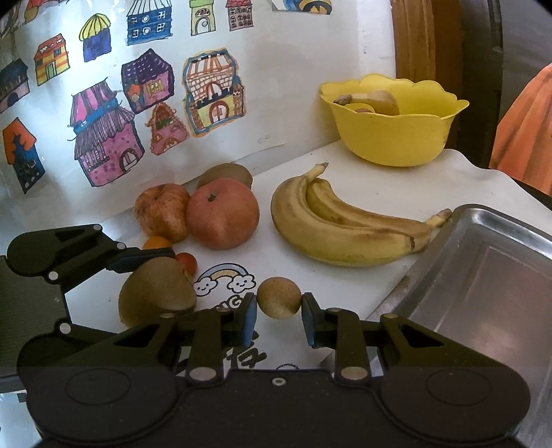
Query: How much more distant than the small round brown fruit seen at (278, 297) is the wrinkled apple seen at (161, 210)?
Result: 3.6 inches
Query: How far from the camera would you say the metal tray seen at (483, 275) is?
Result: 6.9 inches
Query: I'm wondering how far the small round brown fruit seen at (278, 297) is from the red apple seen at (222, 214).
Result: 4.2 inches
Query: Along the viewing direction, how far away is the red apple seen at (222, 214)?
Result: 8.6 inches
Query: What distance separates the kiwi seen at (155, 289) from the camera?
Result: 6.3 inches
Query: How far away does the yellow bowl seen at (393, 137) sit from the point where this was shot?
Result: 10.8 inches
